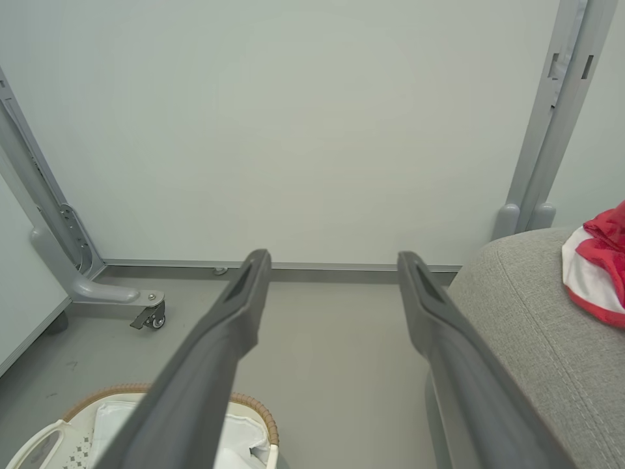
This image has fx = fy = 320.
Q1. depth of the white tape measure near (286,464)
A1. not in frame

